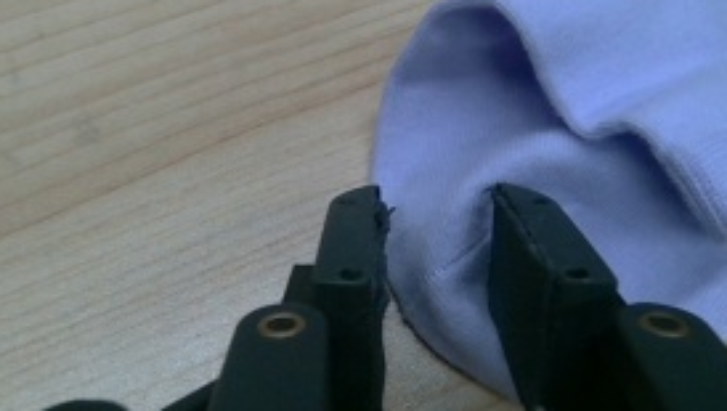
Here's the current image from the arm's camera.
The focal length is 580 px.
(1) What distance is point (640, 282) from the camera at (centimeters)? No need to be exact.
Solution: 10 cm
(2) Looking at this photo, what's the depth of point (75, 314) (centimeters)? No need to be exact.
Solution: 11 cm
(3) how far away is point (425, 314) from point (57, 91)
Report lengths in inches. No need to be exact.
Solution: 4 in
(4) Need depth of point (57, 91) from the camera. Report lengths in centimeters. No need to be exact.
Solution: 13 cm
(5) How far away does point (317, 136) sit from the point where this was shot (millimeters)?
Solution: 127 mm
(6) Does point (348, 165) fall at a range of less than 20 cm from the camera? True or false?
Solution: True
